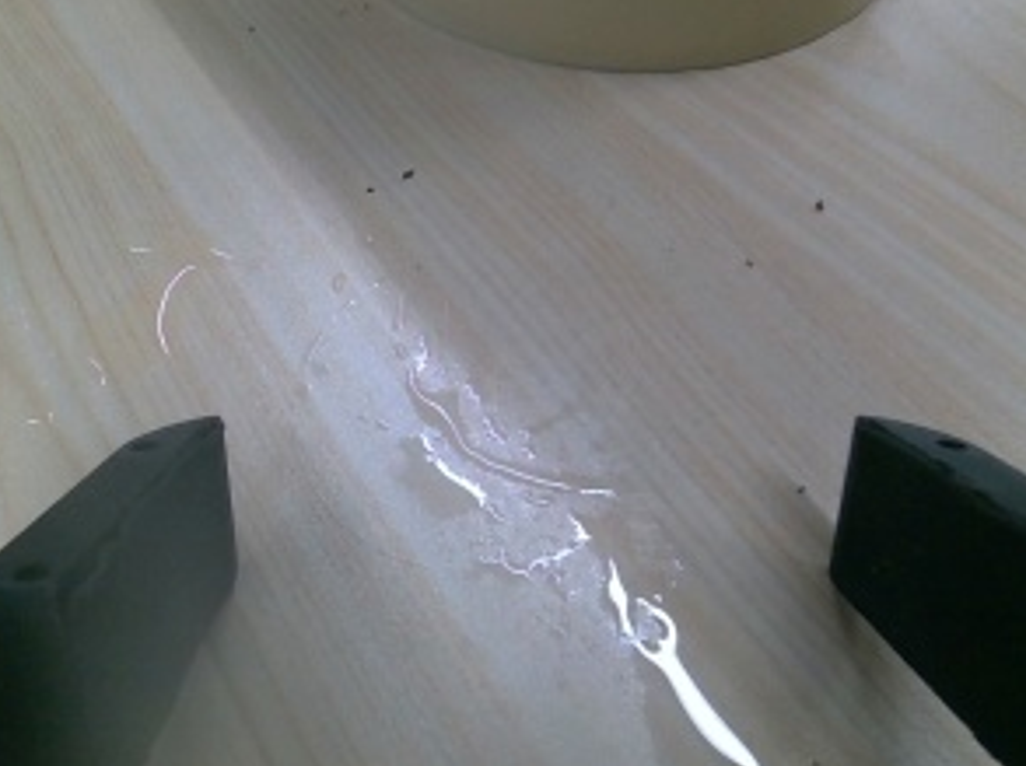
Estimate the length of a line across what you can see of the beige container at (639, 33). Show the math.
True size ≈ 7.8 cm
Opposite edges: (446, 31), (831, 31)
Size in the image = 831 - 446 = 385 px
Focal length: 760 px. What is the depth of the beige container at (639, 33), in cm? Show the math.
Distance from the camera = focal length * true size / size in the image = 760 * 7.8 / 385 = 15.4 cm
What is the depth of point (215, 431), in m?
0.08
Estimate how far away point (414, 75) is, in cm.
15.1
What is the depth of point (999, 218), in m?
0.13
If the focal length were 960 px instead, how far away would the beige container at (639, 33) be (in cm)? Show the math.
Distance from the camera = focal length * true size / size in the image = 960 * 7.8 / 385 = 19.4 cm
